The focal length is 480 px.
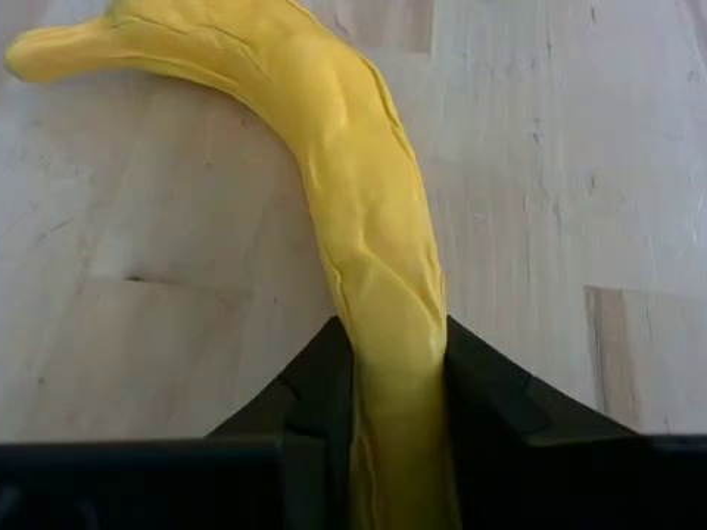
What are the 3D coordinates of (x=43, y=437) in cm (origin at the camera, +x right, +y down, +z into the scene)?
(-6.9, 3.9, 10.7)

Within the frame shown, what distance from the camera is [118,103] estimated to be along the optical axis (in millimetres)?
147

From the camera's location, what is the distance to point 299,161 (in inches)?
4.21

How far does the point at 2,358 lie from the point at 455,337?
0.348 ft

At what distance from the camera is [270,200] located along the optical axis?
13.5 cm

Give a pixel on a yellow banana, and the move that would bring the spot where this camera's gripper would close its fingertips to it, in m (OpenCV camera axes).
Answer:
(364, 221), offset (-0.008, -0.026, -0.015)

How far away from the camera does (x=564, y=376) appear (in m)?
0.118

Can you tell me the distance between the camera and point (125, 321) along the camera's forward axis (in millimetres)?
119

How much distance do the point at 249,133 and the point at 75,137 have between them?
0.051 metres

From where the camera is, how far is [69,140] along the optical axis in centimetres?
14.1

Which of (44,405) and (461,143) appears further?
(461,143)

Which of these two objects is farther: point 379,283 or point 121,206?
point 121,206

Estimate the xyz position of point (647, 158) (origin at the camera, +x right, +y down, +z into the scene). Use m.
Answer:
(0.091, -0.033, 0.147)

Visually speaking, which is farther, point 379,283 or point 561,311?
point 561,311

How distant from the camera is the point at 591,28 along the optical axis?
0.171 m

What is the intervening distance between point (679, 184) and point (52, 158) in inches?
7.35

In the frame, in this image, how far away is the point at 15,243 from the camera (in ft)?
0.413

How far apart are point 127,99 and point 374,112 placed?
89 mm
